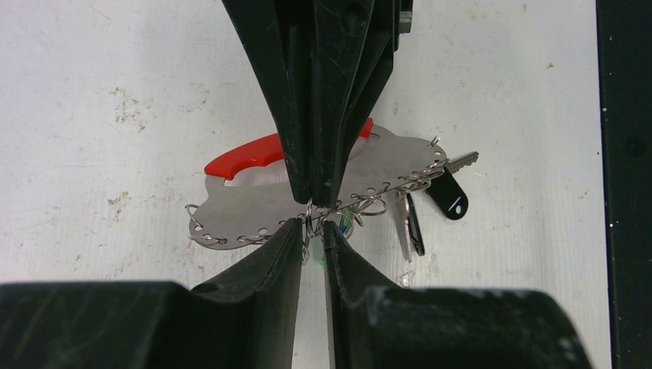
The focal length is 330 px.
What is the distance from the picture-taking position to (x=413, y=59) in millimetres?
248

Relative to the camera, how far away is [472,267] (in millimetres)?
234

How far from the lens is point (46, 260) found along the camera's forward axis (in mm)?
225

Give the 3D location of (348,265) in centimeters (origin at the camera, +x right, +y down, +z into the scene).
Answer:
(0.7, 2.1, 9.2)

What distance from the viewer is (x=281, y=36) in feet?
0.36

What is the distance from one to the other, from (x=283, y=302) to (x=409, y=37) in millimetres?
228

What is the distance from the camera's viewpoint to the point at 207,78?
0.24m

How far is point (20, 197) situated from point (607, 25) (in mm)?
452

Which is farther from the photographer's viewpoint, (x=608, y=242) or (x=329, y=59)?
(x=608, y=242)

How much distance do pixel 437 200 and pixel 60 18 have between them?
0.30m

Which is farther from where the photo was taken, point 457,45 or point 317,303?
point 457,45

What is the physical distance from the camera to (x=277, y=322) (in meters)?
0.08

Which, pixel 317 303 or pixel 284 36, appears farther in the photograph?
pixel 317 303

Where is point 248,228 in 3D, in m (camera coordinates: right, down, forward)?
(-0.037, 0.020, 0.162)

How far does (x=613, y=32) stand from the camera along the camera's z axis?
255 mm

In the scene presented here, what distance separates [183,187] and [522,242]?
244 mm

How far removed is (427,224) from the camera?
0.24 metres

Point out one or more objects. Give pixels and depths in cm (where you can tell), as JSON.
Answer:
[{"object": "silvery key", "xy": [464, 161], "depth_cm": 24.0}, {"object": "keyring", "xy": [384, 165]}, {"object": "black-headed key", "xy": [448, 194], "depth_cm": 23.4}]
